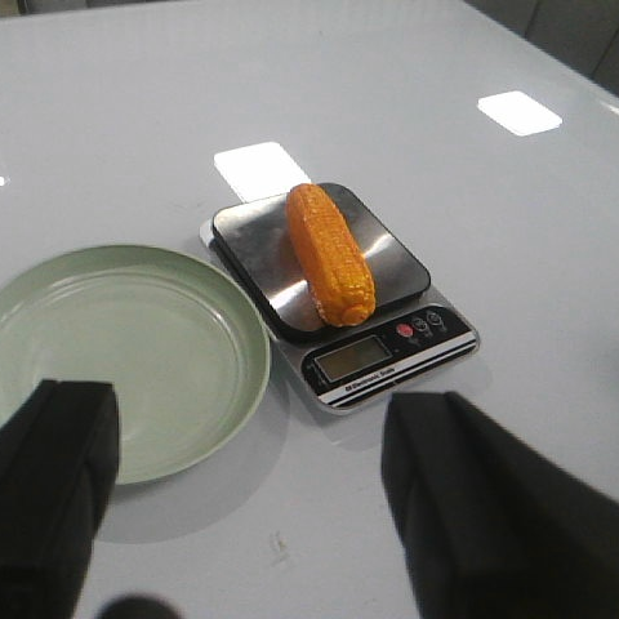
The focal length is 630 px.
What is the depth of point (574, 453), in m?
0.440
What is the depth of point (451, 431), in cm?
9.8
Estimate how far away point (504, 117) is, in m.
0.759
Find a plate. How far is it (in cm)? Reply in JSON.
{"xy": [143, 319], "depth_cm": 46.5}
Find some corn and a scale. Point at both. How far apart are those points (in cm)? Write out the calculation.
Corn: at (338, 274), depth ≈ 42.5 cm
Scale: at (346, 366), depth ≈ 43.7 cm
Gap in the image plane ≈ 6.4 cm
Depth gap = 43.7 - 42.5 = 1.2 cm
Straight-line distance = √(gap in the image plane² + depth gap²) = √(6.4² + 1.2²) = 6.5 cm
